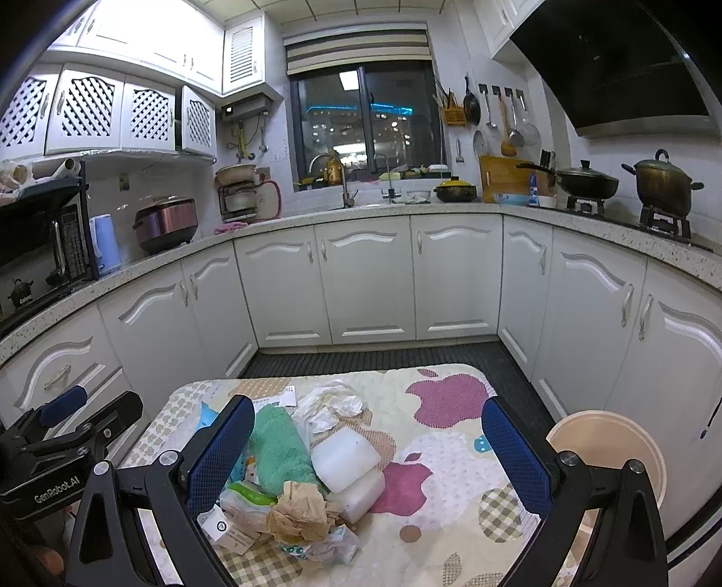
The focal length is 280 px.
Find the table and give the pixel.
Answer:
[451,488]

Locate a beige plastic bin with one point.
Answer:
[609, 456]

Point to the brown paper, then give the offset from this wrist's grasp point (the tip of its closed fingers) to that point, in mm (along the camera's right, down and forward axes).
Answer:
(300,515), offset (-51, 119, 50)

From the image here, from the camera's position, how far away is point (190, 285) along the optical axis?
0.989 metres

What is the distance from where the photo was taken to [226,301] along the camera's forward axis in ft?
4.186

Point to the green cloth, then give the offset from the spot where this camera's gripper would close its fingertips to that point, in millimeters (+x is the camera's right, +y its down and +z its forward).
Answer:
[280,447], offset (-88, 96, 133)

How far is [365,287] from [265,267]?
21.34 inches

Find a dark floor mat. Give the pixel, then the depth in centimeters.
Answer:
(384, 357), 146.9 centimeters

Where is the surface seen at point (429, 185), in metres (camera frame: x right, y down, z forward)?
(0.426, -0.870, 1.609)

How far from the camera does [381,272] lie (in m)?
1.364

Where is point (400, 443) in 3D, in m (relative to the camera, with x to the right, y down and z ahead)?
(0.049, 0.158, 0.334)

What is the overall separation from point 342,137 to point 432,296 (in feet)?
4.359

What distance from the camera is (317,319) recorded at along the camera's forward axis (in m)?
1.500

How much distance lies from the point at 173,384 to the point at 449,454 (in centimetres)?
97.8

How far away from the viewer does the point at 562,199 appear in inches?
43.01

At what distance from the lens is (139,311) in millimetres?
701

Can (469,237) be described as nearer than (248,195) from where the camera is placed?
Yes

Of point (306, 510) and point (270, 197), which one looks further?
point (270, 197)

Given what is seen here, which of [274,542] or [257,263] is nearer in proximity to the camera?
[274,542]

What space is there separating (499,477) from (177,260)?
117.1 cm

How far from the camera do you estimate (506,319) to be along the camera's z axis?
130.1 cm

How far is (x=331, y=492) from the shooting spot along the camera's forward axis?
0.770 feet
